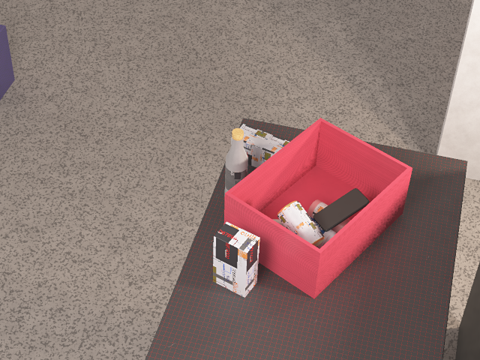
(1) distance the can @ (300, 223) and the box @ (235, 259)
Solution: 0.2 m
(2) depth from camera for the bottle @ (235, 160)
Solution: 2.5 m
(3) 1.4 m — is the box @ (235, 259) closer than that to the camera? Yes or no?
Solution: No
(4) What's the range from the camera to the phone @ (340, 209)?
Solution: 2.4 m
